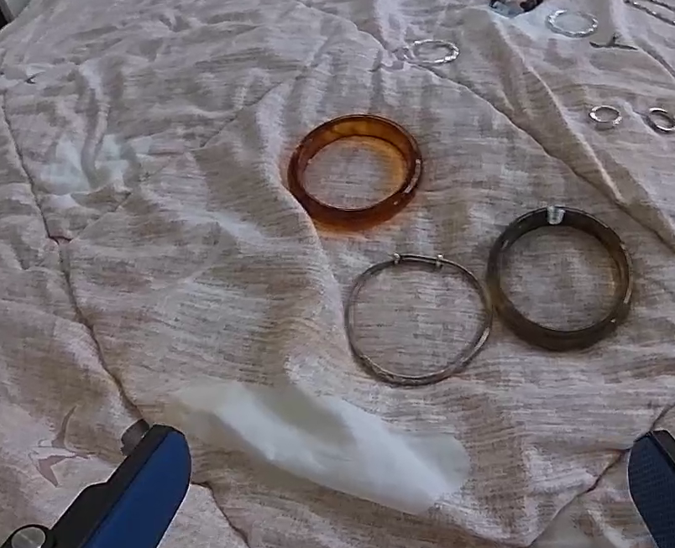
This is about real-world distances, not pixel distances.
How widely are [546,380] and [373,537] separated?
0.102m

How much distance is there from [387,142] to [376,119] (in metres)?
0.016

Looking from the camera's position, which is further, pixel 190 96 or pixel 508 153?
pixel 190 96

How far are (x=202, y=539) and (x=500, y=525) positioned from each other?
0.116m

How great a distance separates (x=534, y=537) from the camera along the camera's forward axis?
173mm

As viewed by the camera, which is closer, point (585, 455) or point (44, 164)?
point (585, 455)

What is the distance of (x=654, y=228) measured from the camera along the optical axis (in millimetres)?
232

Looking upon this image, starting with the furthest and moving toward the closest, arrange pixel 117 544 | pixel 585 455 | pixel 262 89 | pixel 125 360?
pixel 262 89 > pixel 125 360 > pixel 585 455 > pixel 117 544

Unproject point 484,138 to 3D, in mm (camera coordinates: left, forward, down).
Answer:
(-83, 284, -79)

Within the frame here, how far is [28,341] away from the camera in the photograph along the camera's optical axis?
0.879 feet

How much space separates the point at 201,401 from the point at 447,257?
0.457ft

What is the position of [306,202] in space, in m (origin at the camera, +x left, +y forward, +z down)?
(0.017, 0.285, -0.039)

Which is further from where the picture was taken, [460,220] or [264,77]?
[264,77]

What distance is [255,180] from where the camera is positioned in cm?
29.5

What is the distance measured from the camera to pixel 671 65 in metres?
0.293

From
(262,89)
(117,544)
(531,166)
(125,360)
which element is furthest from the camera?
(262,89)

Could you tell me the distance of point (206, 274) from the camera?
27.0 centimetres

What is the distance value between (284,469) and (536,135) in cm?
22.5

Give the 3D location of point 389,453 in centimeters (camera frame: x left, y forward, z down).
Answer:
(-1.9, 19.6, 7.1)

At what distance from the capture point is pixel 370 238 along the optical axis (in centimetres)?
27.3

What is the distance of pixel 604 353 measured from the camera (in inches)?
8.43

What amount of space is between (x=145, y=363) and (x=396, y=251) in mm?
141

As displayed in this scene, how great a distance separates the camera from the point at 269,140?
0.308 metres
